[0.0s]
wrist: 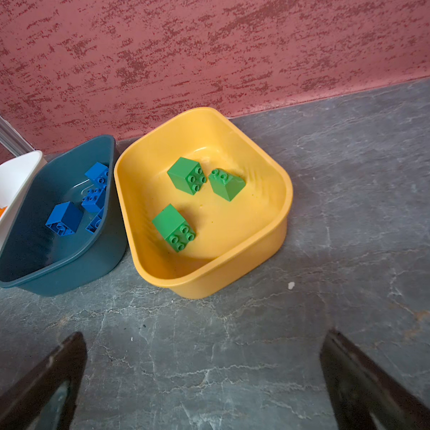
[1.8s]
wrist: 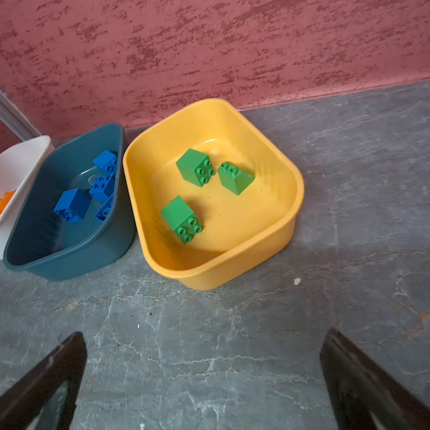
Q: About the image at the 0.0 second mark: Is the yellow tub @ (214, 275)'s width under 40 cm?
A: yes
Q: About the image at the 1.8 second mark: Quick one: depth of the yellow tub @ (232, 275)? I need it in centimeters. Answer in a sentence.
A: The distance between the camera and the yellow tub @ (232, 275) comes out to 23.7 cm.
